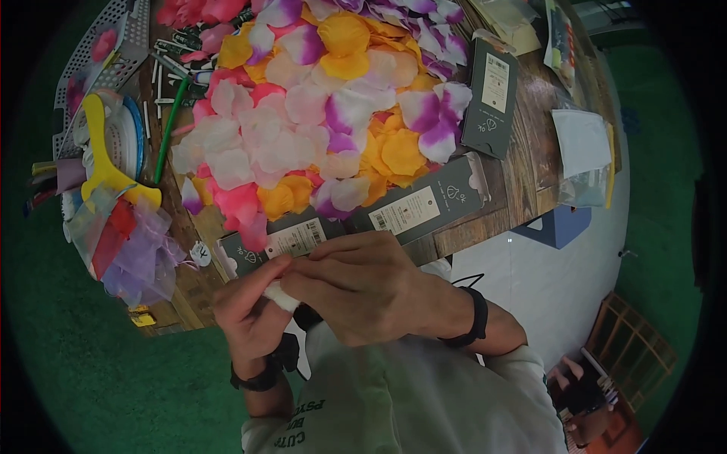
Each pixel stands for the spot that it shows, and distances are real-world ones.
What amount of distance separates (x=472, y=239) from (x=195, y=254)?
0.383m

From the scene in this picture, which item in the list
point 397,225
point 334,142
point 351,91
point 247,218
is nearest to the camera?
point 351,91

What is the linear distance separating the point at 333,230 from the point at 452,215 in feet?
0.444

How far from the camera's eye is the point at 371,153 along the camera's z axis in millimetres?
223

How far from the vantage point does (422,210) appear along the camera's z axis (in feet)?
0.809

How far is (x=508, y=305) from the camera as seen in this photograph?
4.119ft

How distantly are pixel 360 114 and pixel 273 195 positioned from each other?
12.0cm

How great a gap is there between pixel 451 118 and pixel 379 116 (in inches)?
3.02

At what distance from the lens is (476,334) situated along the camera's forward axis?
198 mm

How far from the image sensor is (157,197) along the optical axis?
0.769 feet

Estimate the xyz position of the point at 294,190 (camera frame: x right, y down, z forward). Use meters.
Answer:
(-0.063, -0.045, 0.233)

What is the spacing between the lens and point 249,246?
0.788 feet

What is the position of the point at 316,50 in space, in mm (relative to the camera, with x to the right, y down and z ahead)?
(-35, -166, 162)

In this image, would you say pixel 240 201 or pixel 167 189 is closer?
pixel 240 201

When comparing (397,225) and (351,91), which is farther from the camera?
(397,225)

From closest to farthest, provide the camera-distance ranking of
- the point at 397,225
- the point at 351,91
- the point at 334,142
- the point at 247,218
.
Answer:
the point at 351,91 → the point at 334,142 → the point at 247,218 → the point at 397,225

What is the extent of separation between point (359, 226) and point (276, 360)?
0.195 m

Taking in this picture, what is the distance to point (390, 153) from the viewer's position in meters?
0.220

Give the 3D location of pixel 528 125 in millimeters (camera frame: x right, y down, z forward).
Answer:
(235, -146, 225)

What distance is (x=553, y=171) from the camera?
246mm

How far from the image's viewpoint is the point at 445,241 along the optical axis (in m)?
0.277

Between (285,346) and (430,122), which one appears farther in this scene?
(285,346)

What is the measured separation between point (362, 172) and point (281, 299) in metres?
0.148
